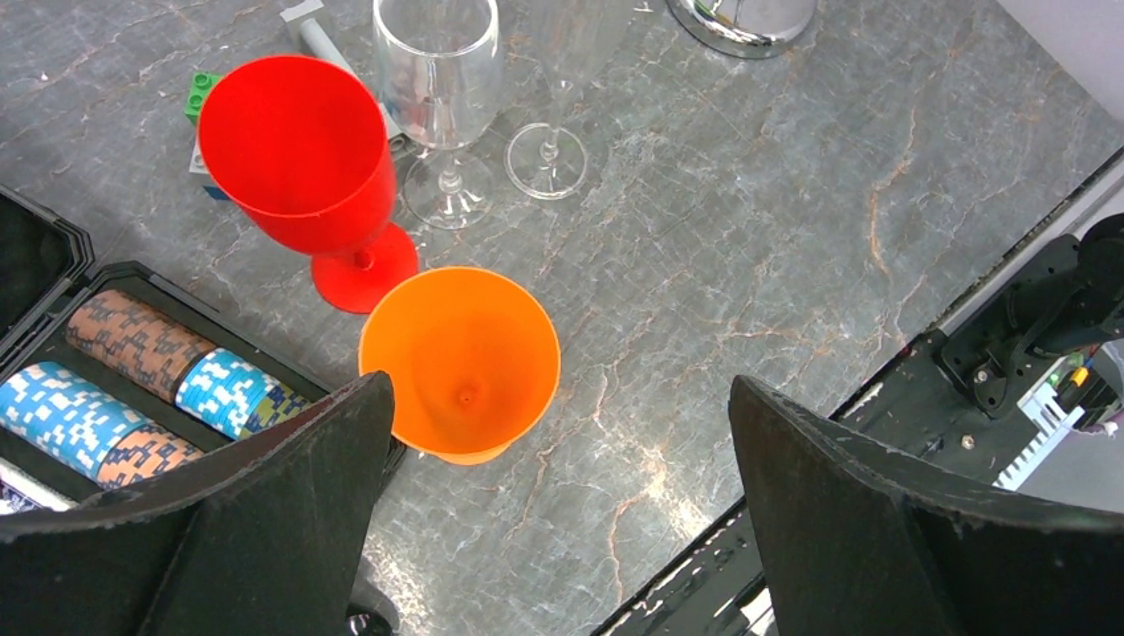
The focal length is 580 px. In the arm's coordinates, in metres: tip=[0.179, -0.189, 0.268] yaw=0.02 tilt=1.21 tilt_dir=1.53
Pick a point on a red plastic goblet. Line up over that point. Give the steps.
Red plastic goblet: at (294, 149)
Going straight down, the gripper lands at: (515, 464)
Gap right in the picture ≈ -0.129 m
Gap up in the picture ≈ 0.159 m
Picture right, in the arm's axes = (cos(yaw), sin(yaw)) = (cos(0.02), sin(0.02)) = (1.000, 0.020)
Picture up, in the arm's axes = (-sin(yaw), cos(yaw)) = (-0.020, 1.000)
Move = gap right × picture right + gap up × picture up = -0.129 × (1.000, 0.020) + 0.159 × (-0.020, 1.000) = (-0.132, 0.156) m
New position = tip + move = (0.179, -0.189) + (-0.132, 0.156) = (0.047, -0.033) m
Length of the move = √((-0.132)² + 0.156²) = 0.204 m
Lined up before moving (within 0.02 m)? 0.204 ≥ 0.02, so no
